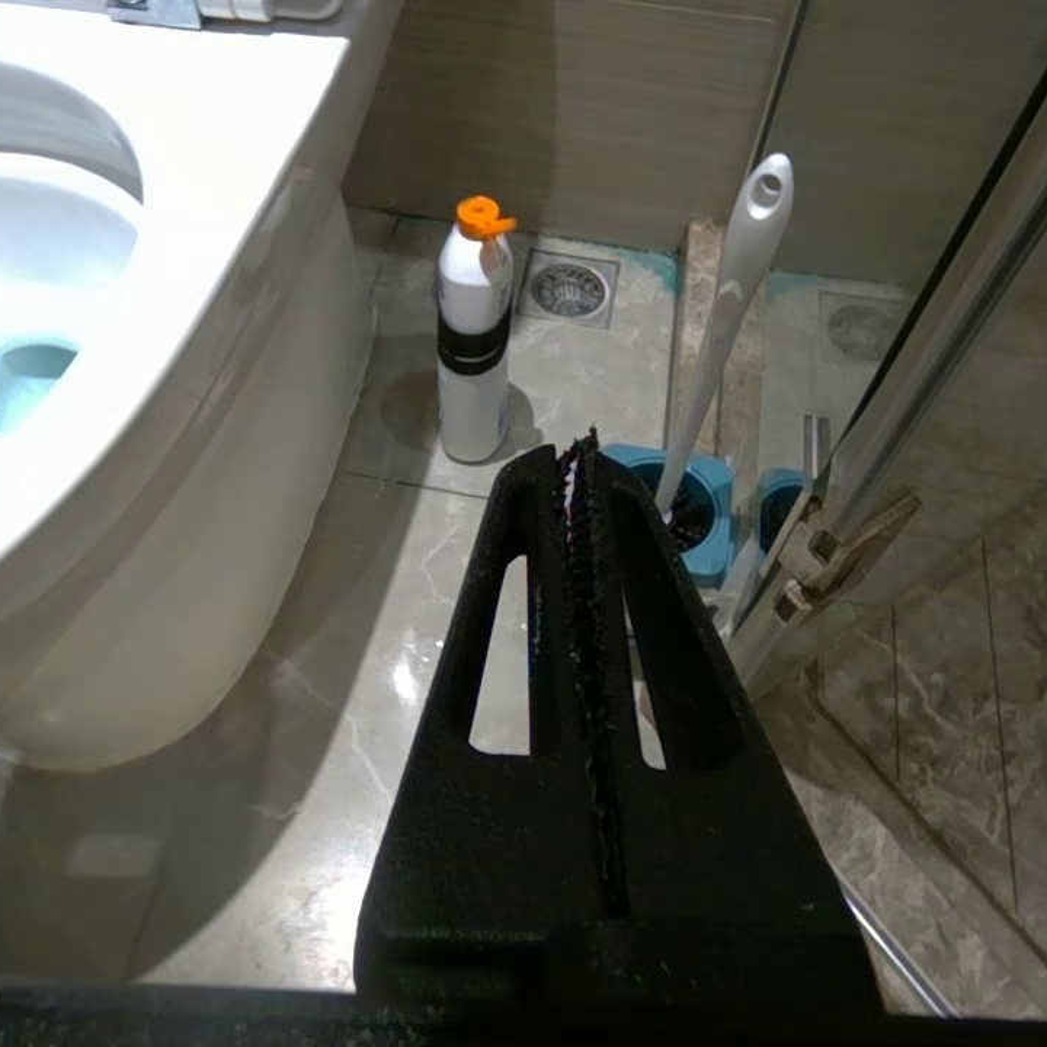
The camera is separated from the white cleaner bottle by 71.1 centimetres.
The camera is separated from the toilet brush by 47.6 centimetres.
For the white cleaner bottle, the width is 5.9 centimetres.
